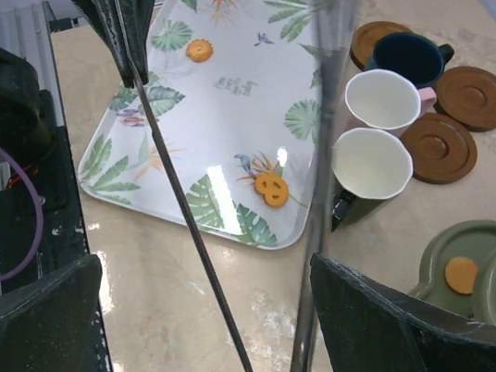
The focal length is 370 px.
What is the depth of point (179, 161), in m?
0.50
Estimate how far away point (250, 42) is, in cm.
57.1
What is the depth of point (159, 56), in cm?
56.6
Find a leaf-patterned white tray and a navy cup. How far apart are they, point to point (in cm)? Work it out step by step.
Leaf-patterned white tray: at (236, 113), depth ~ 52.1 cm
Navy cup: at (409, 55), depth ~ 48.3 cm
Offset in the image plane ~ 24.0 cm
Depth offset = 52.1 - 48.3 = 3.8 cm
Total distance = sqrt(offset in the image plane**2 + depth offset**2) = sqrt(24.0**2 + 3.8**2) = 24.3 cm
